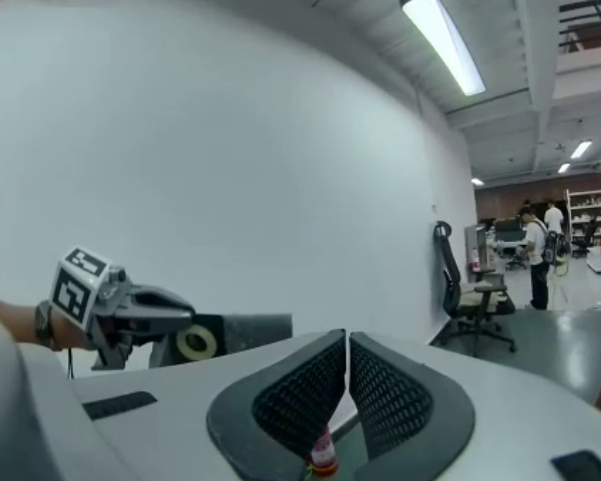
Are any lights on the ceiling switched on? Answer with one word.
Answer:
Yes
Quick one: depth of the point @ (241,328) in mm? No need to be exact.
Answer:
~301 mm
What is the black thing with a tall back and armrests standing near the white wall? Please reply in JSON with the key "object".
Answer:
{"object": "office chair"}
How far is the point @ (241,328) located from the surface at (524,61) in mm? No need to be exact.
Answer:
~2698 mm
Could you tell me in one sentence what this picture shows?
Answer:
A gripper's two dark jaws reach over a white table, with a hand device bearing black-and-white markers on the left and an office-like room with people in the background.
Is the surface at (519,197) less than 1000 mm from the camera?
Answer:
nope
